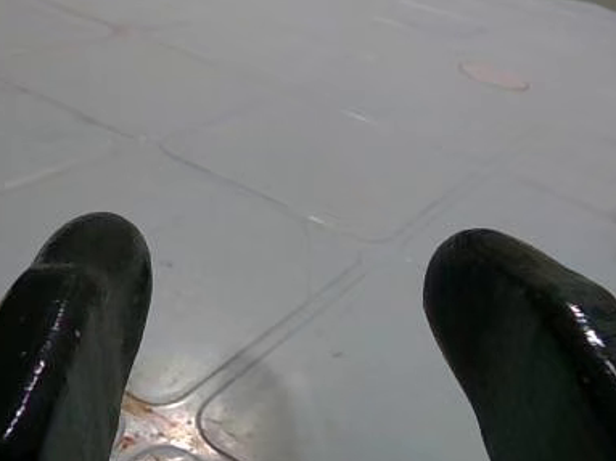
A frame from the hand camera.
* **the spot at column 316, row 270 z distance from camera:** 23.1 centimetres.
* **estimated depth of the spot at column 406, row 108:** 39.3 centimetres.
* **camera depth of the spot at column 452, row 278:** 10.0 centimetres.
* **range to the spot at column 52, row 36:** 37.3 centimetres.
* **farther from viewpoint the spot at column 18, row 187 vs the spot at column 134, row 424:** The spot at column 18, row 187.
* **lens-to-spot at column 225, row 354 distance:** 18.6 centimetres.
